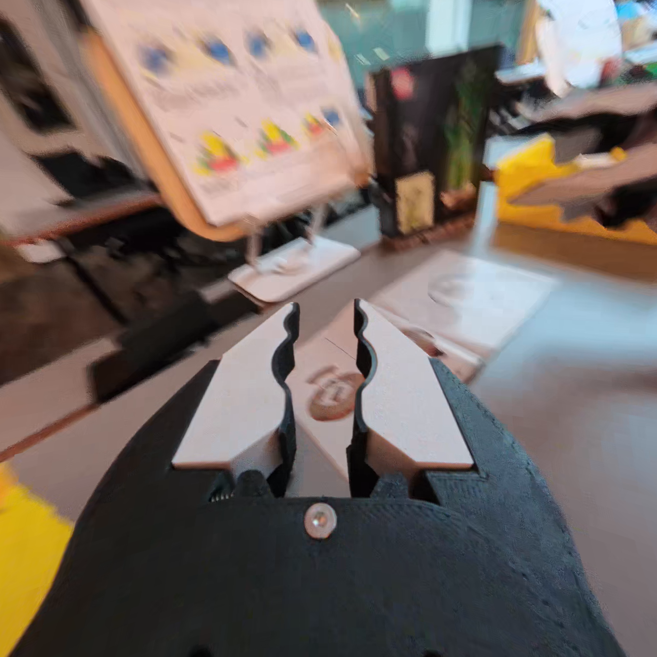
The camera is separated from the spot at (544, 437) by 23 cm.
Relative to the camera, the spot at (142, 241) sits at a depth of 188 cm.
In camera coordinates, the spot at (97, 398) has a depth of 36 cm.
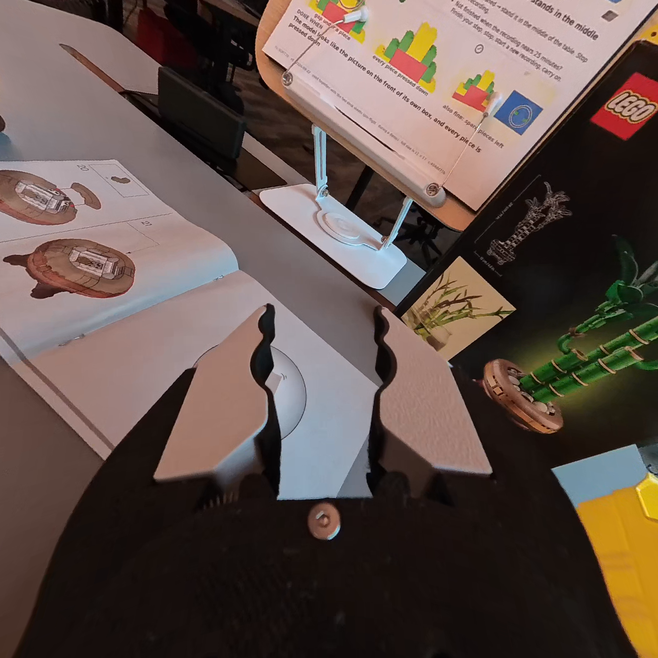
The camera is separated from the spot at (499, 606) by 4 cm.
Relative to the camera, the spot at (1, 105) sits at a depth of 28 cm.
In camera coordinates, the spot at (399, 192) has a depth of 345 cm.
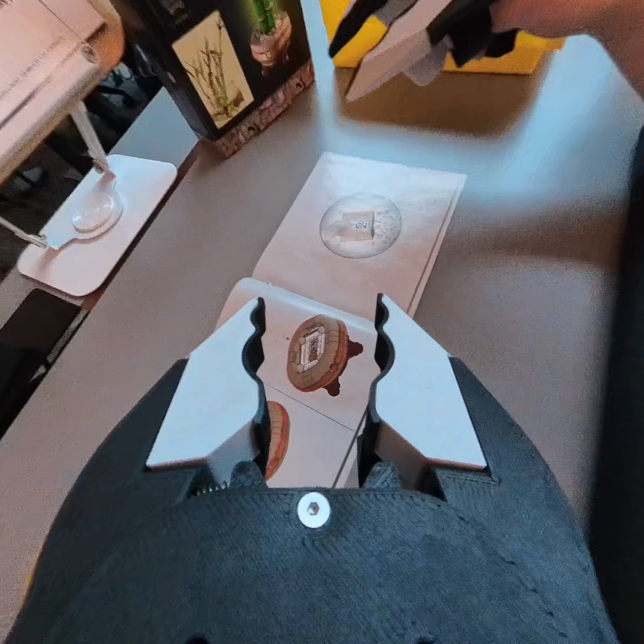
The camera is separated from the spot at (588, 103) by 30 cm.
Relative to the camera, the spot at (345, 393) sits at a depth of 24 cm.
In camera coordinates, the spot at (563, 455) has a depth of 19 cm.
